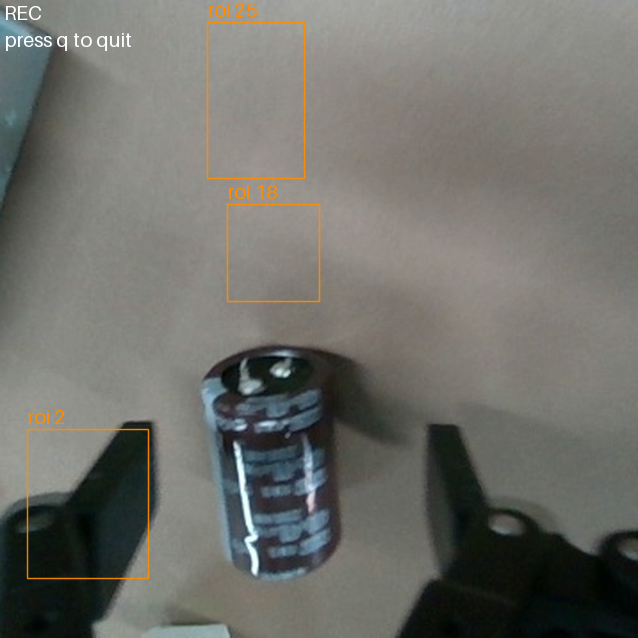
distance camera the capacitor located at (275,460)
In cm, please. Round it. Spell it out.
fifteen centimetres

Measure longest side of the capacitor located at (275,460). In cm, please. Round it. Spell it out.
five centimetres

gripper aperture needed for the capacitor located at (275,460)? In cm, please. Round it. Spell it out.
three centimetres

